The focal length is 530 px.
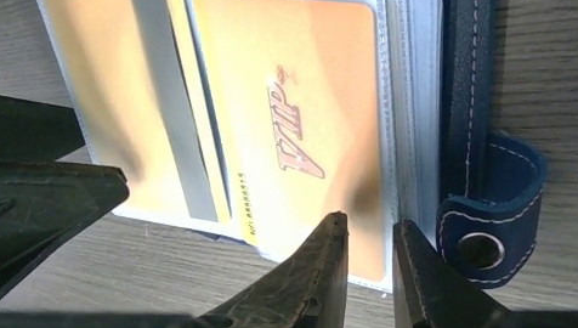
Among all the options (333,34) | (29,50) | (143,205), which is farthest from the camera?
(29,50)

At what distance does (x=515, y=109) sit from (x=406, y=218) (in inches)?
1.67

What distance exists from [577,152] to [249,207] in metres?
0.105

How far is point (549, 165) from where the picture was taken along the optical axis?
0.120 meters

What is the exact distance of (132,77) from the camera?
185 mm

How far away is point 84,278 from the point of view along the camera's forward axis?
319 mm

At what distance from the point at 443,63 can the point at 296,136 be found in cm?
5.0

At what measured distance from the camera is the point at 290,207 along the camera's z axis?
6.60 inches

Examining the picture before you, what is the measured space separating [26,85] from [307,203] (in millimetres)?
161

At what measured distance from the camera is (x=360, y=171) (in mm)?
145

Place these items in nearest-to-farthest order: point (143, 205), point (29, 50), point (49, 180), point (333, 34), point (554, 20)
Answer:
point (554, 20) → point (333, 34) → point (49, 180) → point (143, 205) → point (29, 50)

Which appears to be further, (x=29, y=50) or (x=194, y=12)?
(x=29, y=50)

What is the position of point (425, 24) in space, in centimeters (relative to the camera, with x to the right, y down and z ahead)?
(3.1, -3.1, 11.5)

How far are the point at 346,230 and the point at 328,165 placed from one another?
1.9 centimetres

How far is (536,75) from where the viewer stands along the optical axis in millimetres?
113

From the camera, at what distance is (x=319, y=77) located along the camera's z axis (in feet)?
0.452

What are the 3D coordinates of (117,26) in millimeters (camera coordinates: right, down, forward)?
(-53, -43, 177)

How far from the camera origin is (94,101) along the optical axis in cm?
20.2

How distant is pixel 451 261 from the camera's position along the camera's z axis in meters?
0.112

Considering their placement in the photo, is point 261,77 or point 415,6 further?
point 261,77

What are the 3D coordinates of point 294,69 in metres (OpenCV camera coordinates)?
(0.002, -0.025, 0.142)

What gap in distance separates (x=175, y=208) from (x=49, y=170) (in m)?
0.044
